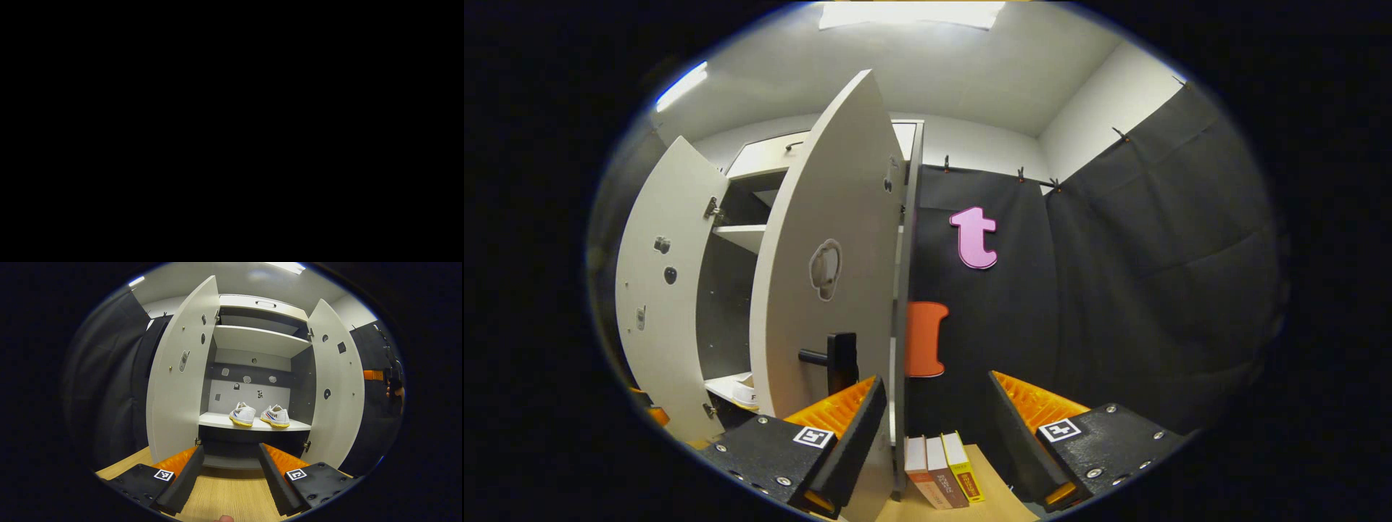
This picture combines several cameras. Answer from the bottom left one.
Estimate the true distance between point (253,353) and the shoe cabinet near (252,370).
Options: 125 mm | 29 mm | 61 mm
125 mm
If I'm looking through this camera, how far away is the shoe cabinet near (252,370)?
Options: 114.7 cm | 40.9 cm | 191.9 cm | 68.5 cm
68.5 cm
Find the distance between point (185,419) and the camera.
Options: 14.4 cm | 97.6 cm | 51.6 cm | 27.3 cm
27.3 cm
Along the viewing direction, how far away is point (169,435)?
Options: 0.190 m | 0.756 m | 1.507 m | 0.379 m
0.190 m
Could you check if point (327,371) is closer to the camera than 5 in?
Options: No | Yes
No
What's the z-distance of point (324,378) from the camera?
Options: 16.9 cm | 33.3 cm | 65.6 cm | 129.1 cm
33.3 cm
